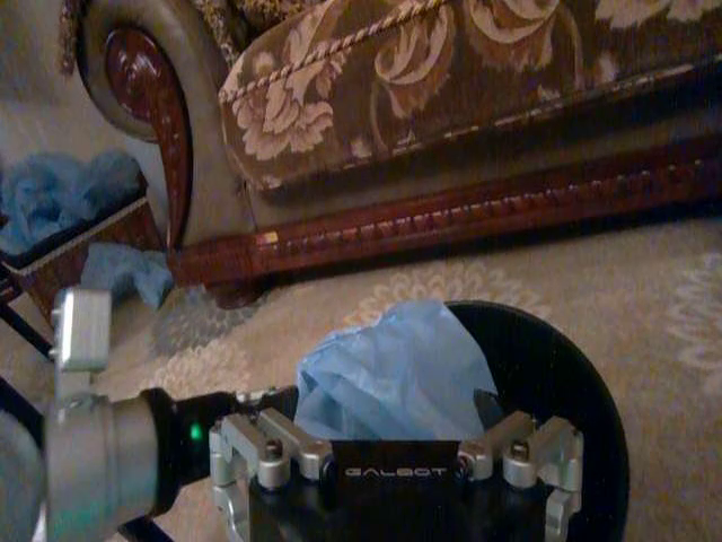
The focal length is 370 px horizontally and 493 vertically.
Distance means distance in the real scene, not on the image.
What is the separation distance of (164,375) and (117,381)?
14.7 cm

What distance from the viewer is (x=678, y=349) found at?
1.864ft

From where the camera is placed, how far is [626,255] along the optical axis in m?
0.741

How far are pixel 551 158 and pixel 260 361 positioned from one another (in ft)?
2.234

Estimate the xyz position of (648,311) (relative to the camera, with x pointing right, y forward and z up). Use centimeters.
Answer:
(49.4, 63.2, -4.3)

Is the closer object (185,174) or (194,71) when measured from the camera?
(194,71)

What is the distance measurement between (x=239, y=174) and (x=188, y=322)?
0.436 m

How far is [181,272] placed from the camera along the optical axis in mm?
955

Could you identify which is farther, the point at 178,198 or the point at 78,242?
the point at 78,242

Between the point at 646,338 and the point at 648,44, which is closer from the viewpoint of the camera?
the point at 648,44

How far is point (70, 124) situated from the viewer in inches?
72.72

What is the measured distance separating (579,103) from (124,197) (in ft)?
4.659

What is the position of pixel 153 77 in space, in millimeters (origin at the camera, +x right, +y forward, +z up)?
(-438, 757, 313)

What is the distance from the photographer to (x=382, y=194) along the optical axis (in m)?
0.794

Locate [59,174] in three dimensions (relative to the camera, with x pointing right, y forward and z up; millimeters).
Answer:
(-1022, 1217, 261)

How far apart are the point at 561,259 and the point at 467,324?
53.9 cm

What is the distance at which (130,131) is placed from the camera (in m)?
0.825

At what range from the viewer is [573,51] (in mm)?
548

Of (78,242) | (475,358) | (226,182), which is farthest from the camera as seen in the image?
(78,242)

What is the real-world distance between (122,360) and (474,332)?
99.0 cm

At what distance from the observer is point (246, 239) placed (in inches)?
35.09

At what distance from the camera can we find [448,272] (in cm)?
85.8

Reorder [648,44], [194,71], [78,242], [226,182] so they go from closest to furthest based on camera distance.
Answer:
[648,44], [194,71], [226,182], [78,242]
